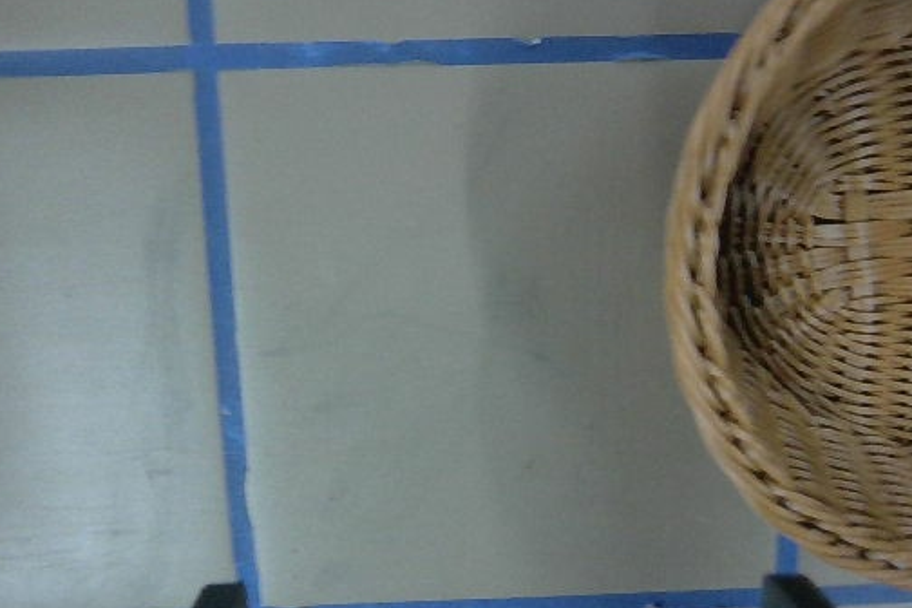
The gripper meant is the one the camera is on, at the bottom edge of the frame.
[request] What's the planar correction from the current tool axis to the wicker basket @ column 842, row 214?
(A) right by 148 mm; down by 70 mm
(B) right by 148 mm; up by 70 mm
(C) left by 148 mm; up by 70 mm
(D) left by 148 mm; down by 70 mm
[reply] (B) right by 148 mm; up by 70 mm
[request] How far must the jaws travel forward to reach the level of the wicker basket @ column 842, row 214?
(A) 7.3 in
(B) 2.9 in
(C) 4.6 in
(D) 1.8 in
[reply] (A) 7.3 in
